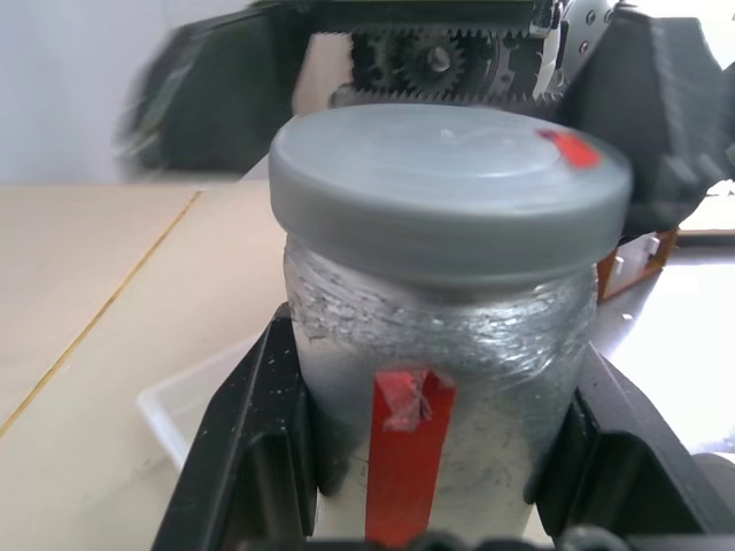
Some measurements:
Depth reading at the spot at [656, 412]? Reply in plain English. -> Somewhere near 2.5 inches.
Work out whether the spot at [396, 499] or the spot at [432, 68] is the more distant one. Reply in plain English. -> The farther one is the spot at [432, 68].
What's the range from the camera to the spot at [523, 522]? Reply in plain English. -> Looks like 2.9 inches.
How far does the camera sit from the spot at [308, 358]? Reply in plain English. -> Approximately 2.5 inches.
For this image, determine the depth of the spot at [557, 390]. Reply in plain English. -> Maybe 2.4 inches.
